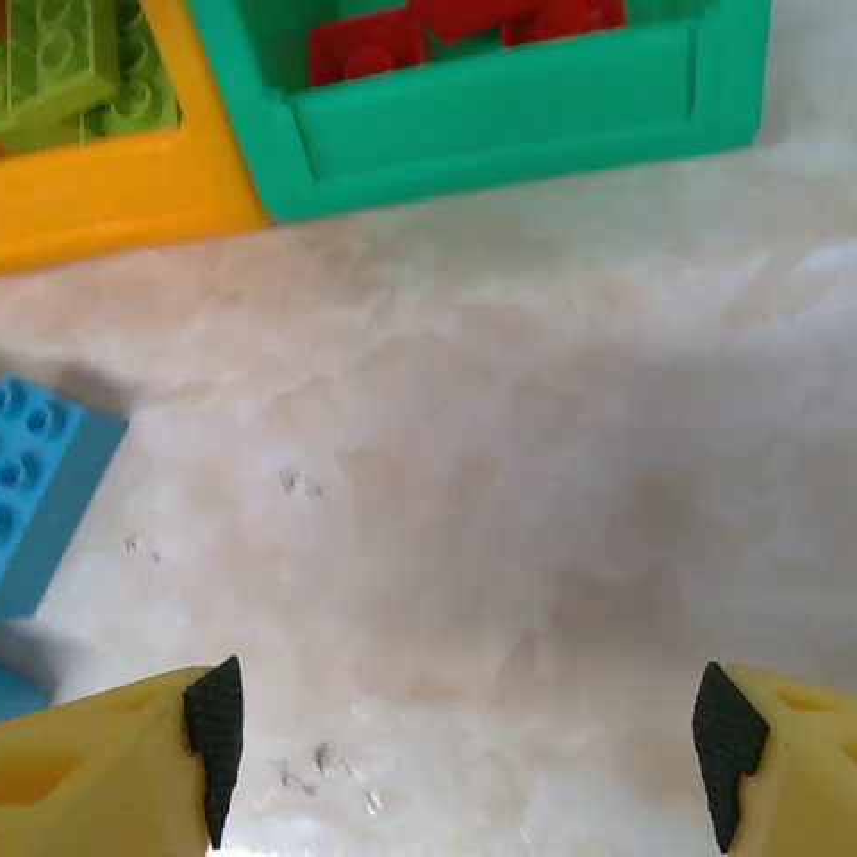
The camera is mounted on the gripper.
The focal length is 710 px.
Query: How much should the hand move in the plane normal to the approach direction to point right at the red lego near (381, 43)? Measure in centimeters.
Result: 2.2 cm left, then 8.6 cm up
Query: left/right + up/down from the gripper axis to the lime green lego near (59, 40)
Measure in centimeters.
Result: 11.6 cm left, then 8.8 cm up
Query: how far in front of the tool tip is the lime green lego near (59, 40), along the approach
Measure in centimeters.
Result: Approx. 16.2 cm
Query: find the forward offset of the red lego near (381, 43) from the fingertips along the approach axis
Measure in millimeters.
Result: Approx. 147 mm
